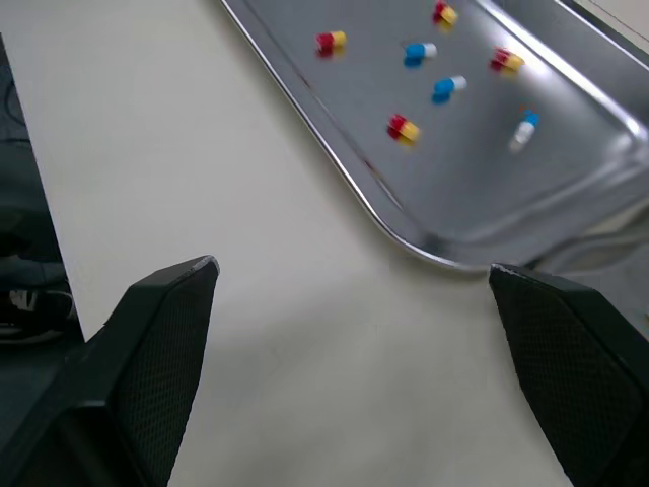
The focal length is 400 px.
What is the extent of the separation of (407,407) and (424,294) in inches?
1.87

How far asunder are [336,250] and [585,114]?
7.55 inches

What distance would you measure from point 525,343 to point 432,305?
83 mm

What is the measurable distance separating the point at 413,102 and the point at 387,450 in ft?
0.611

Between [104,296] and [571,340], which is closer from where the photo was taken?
[571,340]

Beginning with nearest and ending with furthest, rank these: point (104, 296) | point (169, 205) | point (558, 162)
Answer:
point (104, 296) → point (169, 205) → point (558, 162)

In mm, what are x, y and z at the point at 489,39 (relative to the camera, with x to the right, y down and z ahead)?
(115, -145, 276)

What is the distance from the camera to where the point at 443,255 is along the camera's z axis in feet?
0.542

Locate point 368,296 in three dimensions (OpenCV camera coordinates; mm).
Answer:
(18, 22, 169)

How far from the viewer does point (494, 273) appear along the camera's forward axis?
0.103 m

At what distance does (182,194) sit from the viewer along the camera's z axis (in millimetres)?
188

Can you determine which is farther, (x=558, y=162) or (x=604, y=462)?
(x=558, y=162)

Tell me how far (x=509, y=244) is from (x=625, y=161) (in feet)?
0.372

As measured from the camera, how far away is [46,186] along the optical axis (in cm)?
18.5

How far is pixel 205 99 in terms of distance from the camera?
0.222m

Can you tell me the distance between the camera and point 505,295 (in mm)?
97

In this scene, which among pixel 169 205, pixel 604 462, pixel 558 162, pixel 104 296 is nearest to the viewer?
pixel 604 462

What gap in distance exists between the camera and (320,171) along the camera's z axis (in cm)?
20.2

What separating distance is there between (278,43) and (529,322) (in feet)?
0.739

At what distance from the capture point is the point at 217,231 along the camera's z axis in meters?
0.179

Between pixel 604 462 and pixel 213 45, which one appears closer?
pixel 604 462

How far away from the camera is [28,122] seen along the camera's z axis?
0.204m

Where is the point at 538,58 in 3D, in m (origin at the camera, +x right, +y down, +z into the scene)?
(0.147, -0.128, 0.269)
